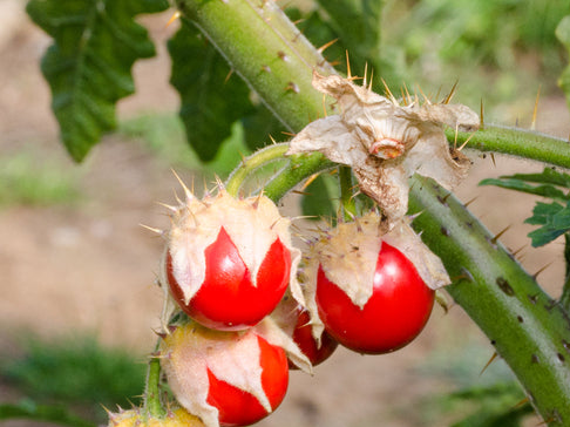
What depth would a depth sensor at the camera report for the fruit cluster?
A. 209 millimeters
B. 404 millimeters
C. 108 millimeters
A
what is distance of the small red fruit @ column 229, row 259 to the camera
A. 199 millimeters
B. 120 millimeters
A
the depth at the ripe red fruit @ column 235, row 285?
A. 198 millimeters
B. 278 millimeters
A
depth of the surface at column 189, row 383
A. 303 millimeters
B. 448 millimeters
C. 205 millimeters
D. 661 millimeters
C
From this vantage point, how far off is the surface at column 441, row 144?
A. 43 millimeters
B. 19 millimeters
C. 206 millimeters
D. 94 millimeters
C
